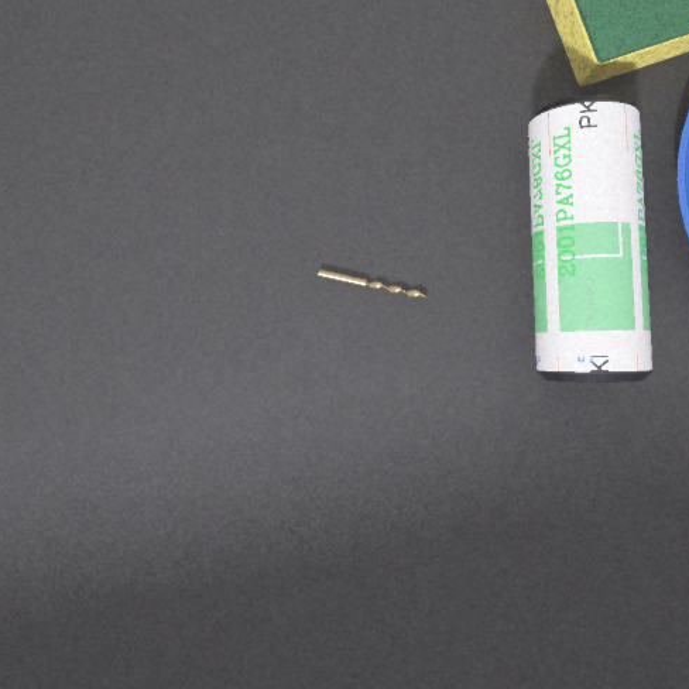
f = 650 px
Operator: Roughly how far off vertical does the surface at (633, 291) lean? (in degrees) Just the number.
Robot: 62
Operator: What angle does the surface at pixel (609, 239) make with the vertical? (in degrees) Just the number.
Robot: 88
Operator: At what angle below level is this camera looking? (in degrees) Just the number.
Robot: 88
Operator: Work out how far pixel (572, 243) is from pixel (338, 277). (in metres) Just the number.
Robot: 0.12
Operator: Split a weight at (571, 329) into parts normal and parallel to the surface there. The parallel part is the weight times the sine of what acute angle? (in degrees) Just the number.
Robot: 38
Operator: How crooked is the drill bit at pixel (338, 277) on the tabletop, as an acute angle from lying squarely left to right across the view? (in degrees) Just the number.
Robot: 13
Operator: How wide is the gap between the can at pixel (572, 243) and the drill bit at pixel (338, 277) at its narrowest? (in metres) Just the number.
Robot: 0.06
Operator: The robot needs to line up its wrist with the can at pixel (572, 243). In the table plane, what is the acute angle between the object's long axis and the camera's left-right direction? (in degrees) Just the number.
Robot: 89
